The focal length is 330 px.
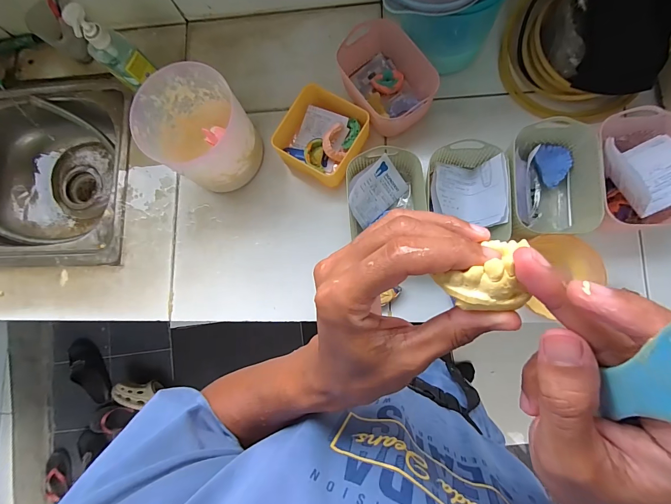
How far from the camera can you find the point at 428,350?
0.168 m

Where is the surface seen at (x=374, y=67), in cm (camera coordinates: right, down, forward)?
(7.2, -34.3, 62.0)

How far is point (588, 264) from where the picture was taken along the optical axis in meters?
0.478

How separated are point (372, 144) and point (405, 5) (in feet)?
0.677

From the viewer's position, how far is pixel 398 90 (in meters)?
0.608

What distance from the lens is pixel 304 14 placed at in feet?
2.227

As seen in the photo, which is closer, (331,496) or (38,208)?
(331,496)

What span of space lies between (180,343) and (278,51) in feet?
4.105

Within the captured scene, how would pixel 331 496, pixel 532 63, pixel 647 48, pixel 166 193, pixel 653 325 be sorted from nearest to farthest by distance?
pixel 653 325, pixel 331 496, pixel 647 48, pixel 532 63, pixel 166 193

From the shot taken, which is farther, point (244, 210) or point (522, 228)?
point (244, 210)

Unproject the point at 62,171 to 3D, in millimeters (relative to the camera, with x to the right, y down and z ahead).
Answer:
(-677, -200, 827)

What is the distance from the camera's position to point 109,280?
64.8cm

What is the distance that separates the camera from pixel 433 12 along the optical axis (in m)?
0.466

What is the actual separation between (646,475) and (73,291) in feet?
2.692

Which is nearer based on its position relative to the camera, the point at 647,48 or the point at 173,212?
the point at 647,48

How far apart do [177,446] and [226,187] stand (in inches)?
17.38

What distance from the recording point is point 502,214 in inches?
19.34

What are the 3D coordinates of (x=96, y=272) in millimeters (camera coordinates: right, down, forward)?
(-468, 40, 655)

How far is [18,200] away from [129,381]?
0.915m

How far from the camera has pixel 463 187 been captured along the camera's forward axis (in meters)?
0.571

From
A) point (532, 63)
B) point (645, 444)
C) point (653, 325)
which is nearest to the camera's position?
point (653, 325)

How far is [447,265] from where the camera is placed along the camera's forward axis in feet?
0.466

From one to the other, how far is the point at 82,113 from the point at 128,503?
33.15 inches
